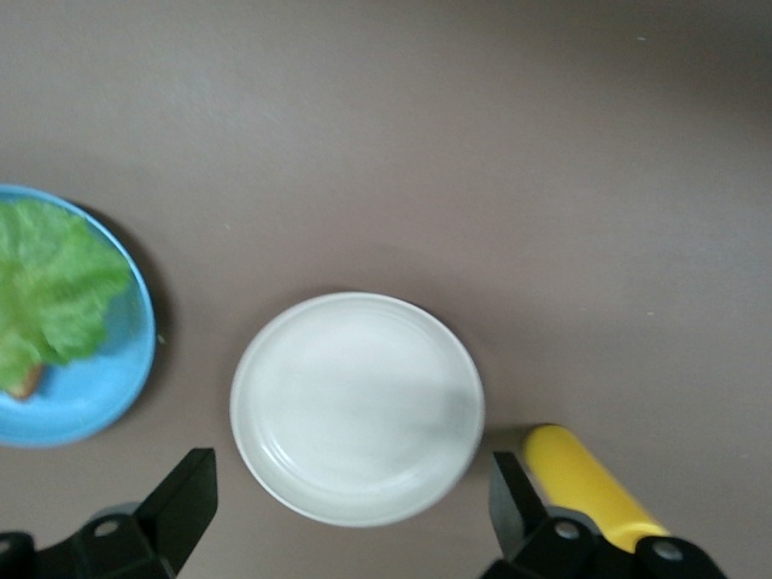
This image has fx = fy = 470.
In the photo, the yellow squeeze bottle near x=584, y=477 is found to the right of the gripper.
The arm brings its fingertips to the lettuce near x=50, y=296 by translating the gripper 23 cm left, 4 cm up and 18 cm forward.
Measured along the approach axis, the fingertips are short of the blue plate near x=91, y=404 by 21 cm.
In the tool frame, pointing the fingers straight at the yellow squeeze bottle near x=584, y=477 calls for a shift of 15 cm right and 9 cm down.
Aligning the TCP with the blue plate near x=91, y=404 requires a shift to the left.
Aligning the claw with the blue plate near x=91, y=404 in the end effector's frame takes 23 cm left and 6 cm down.
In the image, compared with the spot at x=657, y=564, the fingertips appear higher.
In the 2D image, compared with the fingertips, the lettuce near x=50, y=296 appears higher.
